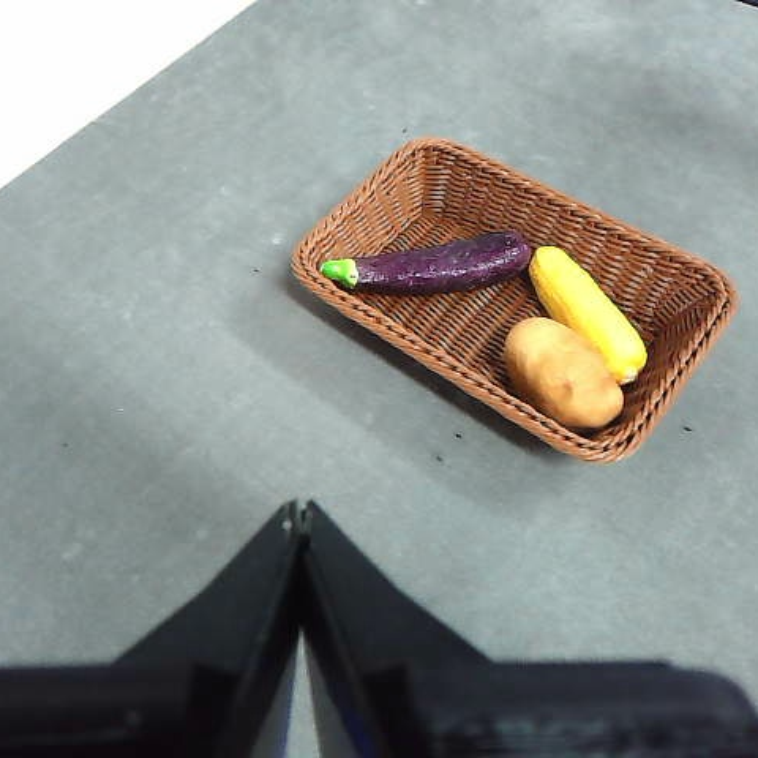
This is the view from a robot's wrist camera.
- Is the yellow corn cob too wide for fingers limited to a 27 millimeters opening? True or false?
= True
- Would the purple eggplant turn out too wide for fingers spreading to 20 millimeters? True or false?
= True
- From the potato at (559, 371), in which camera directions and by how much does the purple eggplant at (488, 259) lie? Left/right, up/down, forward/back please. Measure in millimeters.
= 26 to the left, 92 up, 87 forward
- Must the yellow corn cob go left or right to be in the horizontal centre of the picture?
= left
